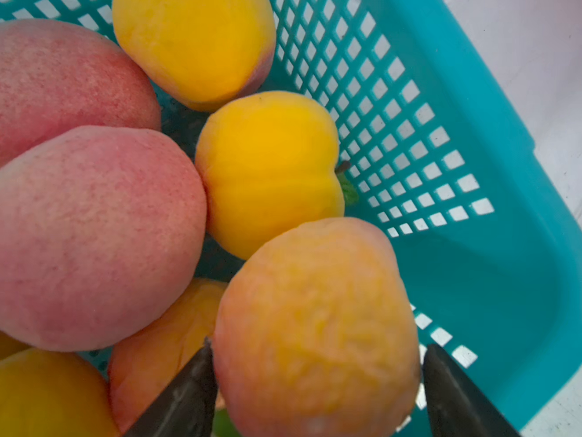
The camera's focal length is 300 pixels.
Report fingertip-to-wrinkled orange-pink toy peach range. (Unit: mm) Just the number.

31

